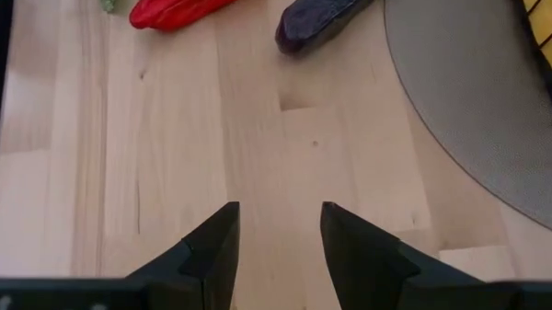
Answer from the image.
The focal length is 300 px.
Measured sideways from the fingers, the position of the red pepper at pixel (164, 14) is 8.5 cm left.
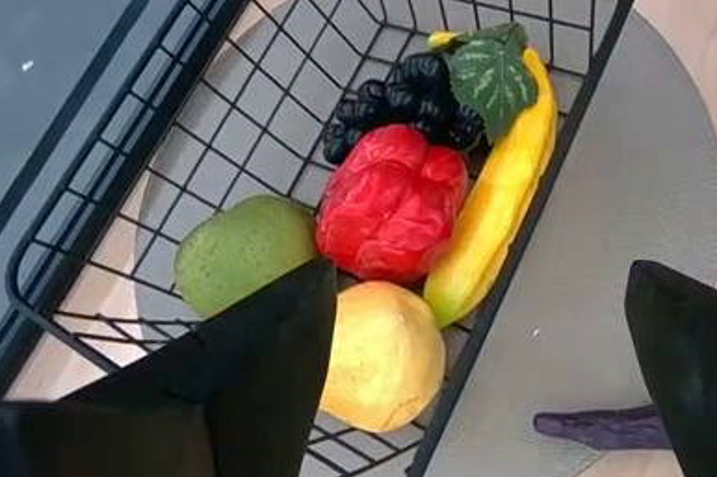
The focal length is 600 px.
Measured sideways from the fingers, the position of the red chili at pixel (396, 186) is 2.4 cm left.
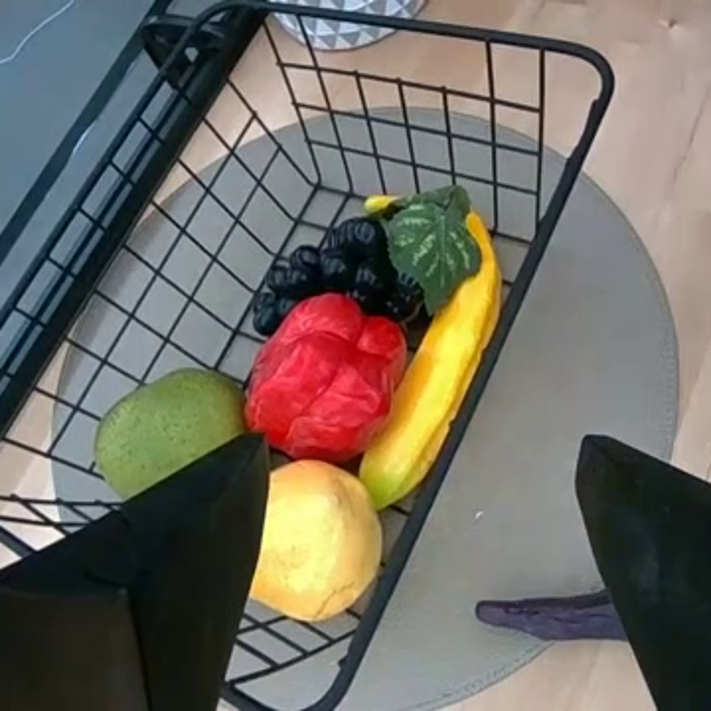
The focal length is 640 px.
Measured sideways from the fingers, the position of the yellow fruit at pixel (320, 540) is 2.8 cm left.
